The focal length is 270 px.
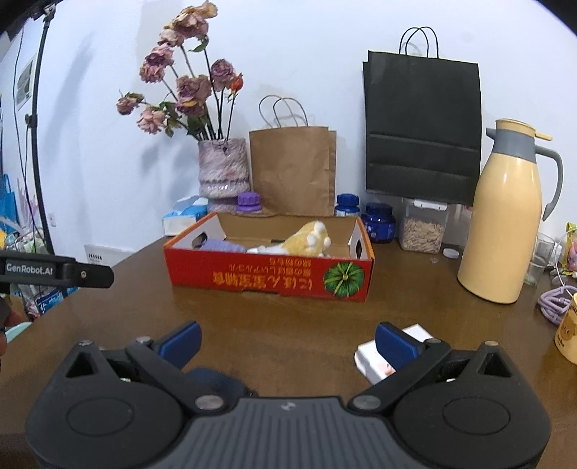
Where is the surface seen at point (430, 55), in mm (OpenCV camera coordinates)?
(345, -502, 443)

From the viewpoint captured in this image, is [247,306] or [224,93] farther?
[224,93]

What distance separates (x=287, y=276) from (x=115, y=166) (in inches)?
34.87

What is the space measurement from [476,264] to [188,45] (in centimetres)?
91.8

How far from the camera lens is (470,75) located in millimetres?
353

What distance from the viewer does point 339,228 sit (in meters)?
0.569

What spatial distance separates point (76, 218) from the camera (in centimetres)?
100.9

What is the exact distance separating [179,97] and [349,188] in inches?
18.21

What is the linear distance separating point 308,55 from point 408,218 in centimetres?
47.3

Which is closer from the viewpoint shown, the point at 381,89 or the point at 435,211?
the point at 381,89

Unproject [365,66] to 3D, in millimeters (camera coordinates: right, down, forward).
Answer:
(178, -450, 485)

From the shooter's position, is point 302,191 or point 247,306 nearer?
point 247,306

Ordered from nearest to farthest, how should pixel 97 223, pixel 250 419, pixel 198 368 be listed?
pixel 250 419 < pixel 198 368 < pixel 97 223

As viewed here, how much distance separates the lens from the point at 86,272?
0.498 ft

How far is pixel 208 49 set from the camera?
0.570 metres

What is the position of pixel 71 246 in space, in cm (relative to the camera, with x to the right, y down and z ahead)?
(-120.0, -7.7, 111.2)

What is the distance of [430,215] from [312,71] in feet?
1.481

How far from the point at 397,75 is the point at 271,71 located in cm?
32.6

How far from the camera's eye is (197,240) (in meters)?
0.502

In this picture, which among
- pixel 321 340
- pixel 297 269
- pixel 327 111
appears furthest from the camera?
pixel 327 111

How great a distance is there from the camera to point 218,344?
11.93 inches

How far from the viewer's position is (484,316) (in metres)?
0.333

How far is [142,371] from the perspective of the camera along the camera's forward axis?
6.7 centimetres
